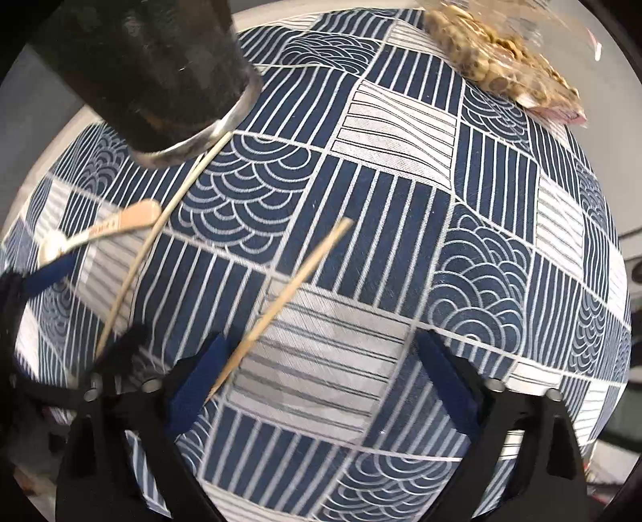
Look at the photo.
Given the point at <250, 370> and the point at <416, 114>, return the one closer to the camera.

The point at <250, 370>

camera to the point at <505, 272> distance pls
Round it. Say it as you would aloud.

Five inches

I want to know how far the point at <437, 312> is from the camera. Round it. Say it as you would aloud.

Four inches

